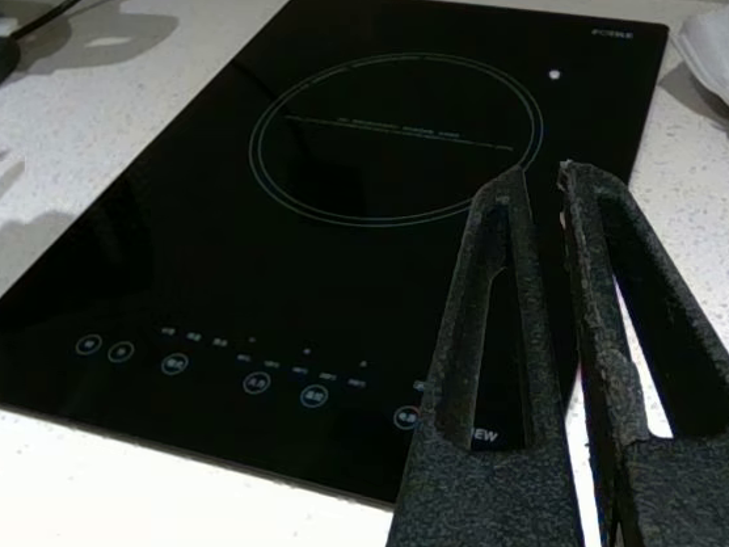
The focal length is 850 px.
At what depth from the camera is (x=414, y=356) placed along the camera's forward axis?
0.427 m

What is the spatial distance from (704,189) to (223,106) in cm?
33.5

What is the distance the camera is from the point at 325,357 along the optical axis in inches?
17.14

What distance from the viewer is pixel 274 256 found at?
494 millimetres

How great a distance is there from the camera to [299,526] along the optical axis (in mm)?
376

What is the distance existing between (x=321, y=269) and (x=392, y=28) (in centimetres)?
26.5

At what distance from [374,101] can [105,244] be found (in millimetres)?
199

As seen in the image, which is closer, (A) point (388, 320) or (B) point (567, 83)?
(A) point (388, 320)

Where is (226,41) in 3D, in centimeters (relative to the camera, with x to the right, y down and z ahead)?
(-10.8, -18.6, 68.9)

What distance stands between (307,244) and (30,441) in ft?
0.555

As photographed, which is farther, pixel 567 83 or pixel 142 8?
pixel 142 8

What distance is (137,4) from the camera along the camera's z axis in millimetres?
761

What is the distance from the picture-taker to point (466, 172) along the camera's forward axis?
20.58 inches

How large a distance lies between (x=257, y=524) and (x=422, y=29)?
0.411m

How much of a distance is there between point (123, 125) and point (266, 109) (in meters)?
0.102

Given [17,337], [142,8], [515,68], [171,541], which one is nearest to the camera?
[171,541]

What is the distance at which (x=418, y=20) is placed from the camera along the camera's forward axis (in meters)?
0.661

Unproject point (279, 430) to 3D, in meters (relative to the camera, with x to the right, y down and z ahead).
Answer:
(-0.037, 0.072, 0.408)

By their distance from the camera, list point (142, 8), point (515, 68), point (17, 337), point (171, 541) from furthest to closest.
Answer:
point (142, 8)
point (515, 68)
point (17, 337)
point (171, 541)

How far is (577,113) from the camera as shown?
0.551m

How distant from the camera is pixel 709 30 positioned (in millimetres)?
529

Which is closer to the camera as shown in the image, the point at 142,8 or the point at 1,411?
the point at 1,411

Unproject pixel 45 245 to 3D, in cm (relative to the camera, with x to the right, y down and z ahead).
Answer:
(-18.7, -1.8, 53.6)
